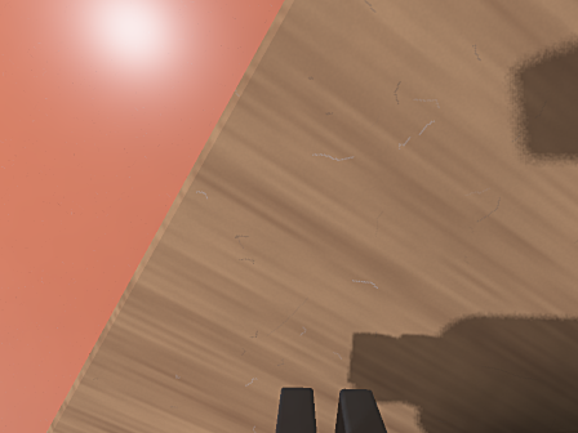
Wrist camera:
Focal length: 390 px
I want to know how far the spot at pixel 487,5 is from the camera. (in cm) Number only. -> 9.1
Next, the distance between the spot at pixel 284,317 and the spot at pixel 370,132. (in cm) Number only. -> 6.3
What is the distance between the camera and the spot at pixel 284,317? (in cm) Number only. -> 12.3
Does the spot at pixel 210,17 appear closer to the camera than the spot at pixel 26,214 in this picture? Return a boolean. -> true
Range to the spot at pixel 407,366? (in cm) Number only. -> 13.1
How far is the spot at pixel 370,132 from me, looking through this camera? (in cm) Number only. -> 10.1
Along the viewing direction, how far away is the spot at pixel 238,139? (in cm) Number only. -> 10.2
